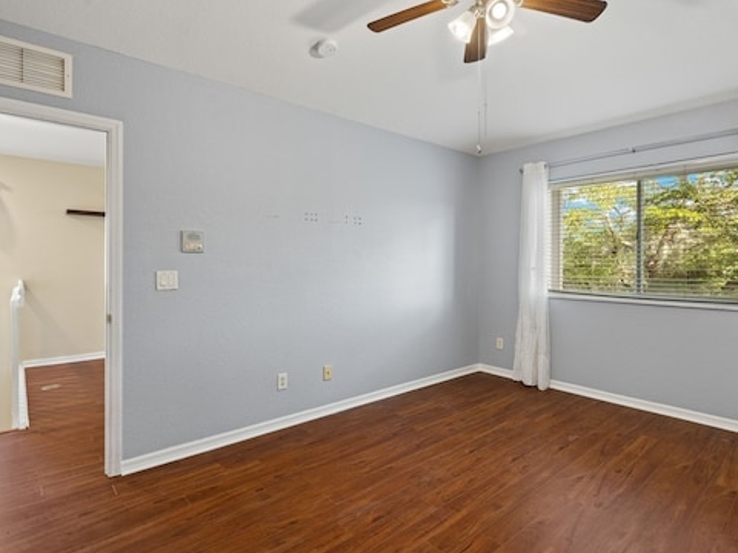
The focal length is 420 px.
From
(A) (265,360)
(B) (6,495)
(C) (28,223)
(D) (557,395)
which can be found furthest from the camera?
(C) (28,223)

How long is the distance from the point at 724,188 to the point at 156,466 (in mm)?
4546

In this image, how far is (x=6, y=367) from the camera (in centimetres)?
521

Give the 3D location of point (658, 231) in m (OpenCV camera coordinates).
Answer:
(2.52, -0.39, 3.49)

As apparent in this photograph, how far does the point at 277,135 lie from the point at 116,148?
108cm

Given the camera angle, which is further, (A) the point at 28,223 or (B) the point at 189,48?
(A) the point at 28,223

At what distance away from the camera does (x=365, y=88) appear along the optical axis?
9.79 feet

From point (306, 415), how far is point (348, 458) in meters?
0.74

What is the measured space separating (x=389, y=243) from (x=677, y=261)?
2.47m

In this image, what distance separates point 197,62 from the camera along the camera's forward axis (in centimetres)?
265

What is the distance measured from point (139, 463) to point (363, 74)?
2841mm

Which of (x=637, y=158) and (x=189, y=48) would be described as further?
(x=637, y=158)

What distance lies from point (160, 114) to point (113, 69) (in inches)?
12.9

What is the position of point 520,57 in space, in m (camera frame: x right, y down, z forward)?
(0.93, -1.34, 2.47)

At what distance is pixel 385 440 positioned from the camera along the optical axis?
3047 mm

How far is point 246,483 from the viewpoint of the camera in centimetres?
251

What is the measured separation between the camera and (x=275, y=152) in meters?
3.21

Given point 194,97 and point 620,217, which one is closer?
point 194,97

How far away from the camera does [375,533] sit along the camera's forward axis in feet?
6.65

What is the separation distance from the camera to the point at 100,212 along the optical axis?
5771 mm

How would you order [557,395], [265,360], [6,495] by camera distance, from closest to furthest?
[6,495], [265,360], [557,395]

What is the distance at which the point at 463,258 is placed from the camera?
15.4 ft

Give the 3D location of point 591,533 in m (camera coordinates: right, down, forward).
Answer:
(1.07, 1.23, 1.99)
